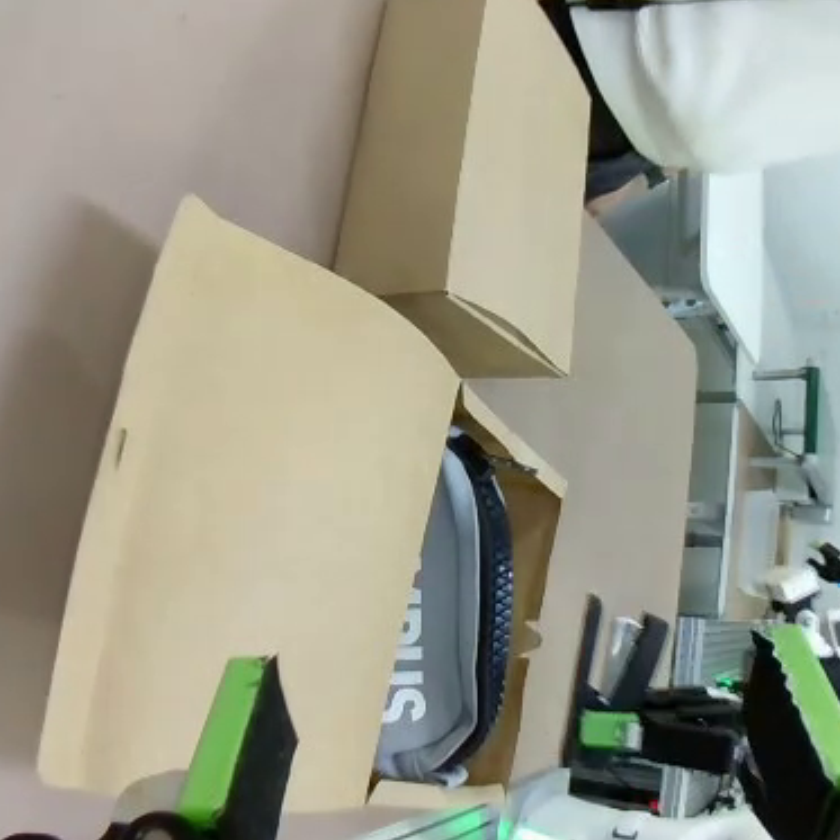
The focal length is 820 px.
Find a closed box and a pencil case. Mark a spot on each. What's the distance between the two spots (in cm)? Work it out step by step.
Closed box: at (478, 152), depth ~ 46.3 cm
Pencil case: at (453, 622), depth ~ 48.5 cm
Difference in the image plane ~ 28.1 cm
Depth difference = 48.5 - 46.3 = 2.2 cm
Distance = sqrt(difference in the image plane**2 + depth difference**2) = sqrt(28.1**2 + 2.2**2) = 28.2 cm
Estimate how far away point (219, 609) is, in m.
0.309
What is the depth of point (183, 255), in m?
0.306
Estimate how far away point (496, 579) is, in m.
0.475
